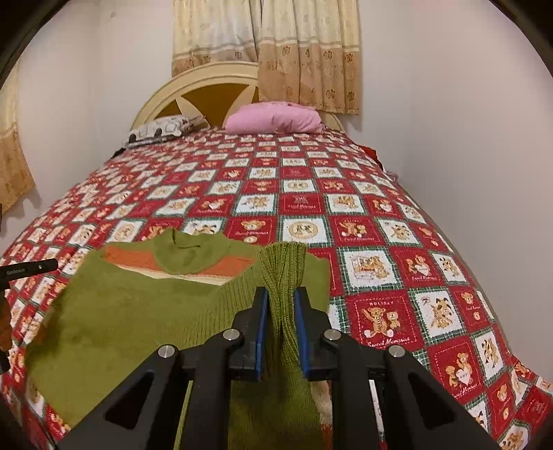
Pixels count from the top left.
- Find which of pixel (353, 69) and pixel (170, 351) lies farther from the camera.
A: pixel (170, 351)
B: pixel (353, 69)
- B
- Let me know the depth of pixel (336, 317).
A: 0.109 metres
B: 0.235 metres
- B
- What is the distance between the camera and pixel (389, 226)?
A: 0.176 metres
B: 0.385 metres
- B
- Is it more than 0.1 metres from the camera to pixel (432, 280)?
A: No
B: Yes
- B
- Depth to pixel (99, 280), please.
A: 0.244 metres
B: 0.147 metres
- A
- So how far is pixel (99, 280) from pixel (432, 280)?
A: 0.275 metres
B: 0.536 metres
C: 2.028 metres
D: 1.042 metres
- B
